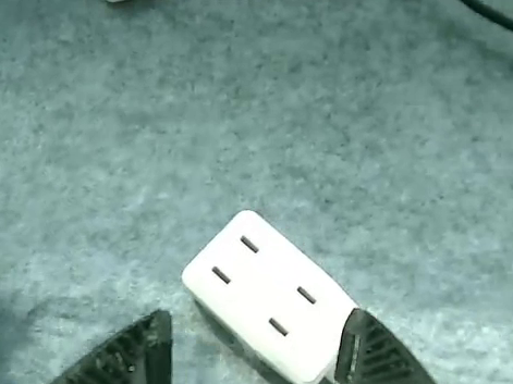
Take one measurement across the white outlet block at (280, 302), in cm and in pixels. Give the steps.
Actual size ≈ 3.0 cm
Opposite edges: (244, 342), (315, 264)
Size in the image = √((315 - 244)² + (342 - 264)²) = 105 px
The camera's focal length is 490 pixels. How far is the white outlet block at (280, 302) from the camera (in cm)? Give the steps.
Depth = focal length × actual size / size in the image = 490 × 3.0 / 105 = 14.0 cm
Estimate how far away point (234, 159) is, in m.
0.174
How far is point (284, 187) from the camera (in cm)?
17.0
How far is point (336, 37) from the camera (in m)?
0.186
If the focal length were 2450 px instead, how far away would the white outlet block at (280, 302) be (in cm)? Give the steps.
Depth = focal length × actual size / size in the image = 2450 × 3.0 / 105 = 70.0 cm
